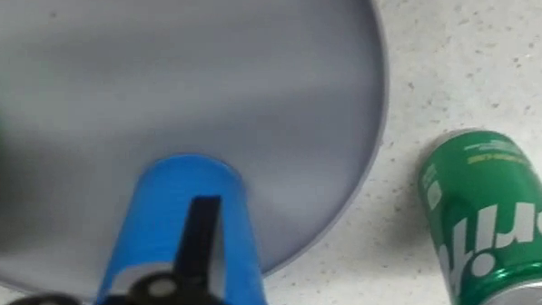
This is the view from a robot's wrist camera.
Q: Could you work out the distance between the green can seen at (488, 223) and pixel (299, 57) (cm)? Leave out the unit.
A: 11.0
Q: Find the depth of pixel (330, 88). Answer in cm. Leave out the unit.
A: 31.1
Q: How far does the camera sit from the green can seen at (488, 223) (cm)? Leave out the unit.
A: 27.1
